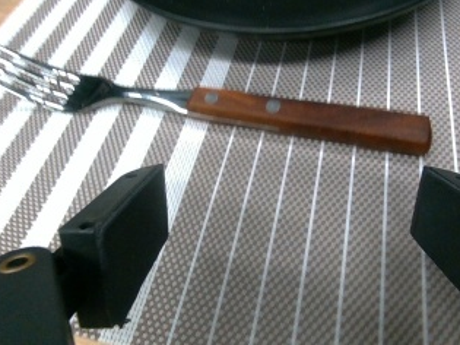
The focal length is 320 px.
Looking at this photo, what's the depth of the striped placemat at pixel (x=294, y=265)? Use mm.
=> 108mm
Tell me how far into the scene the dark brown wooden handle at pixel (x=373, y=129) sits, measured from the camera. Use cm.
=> 12.2cm
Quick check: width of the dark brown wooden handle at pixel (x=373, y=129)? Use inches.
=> 0.6in
